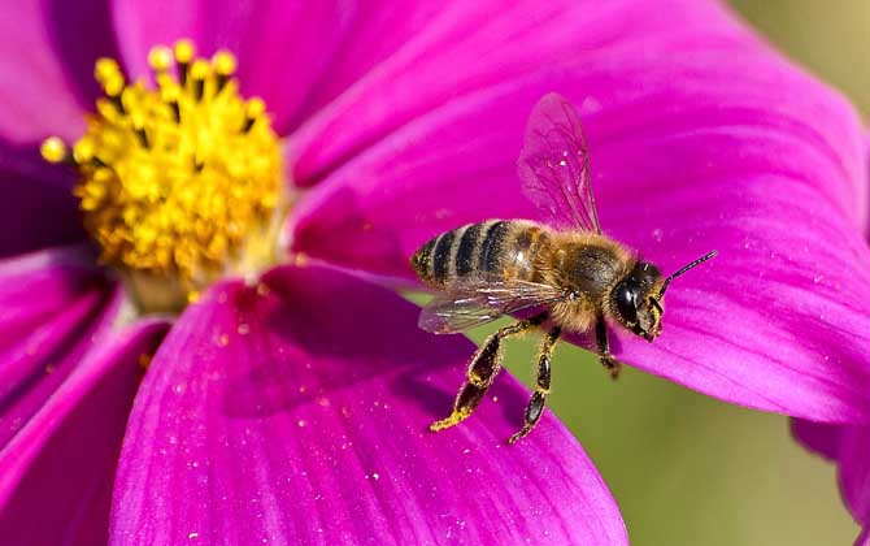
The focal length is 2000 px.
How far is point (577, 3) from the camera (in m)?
0.09
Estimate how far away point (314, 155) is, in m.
0.09
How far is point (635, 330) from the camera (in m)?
0.08
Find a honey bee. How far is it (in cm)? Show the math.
Location: (539, 268)
Endpoints: (448, 427), (575, 112)
Span in the image = √((575 - 448)² + (427 - 112)²) = 340 px
True span ≈ 1.4 cm
Depth = focal length · true span / span in the image = 2000 · 1.4 / 340 = 8.2 cm
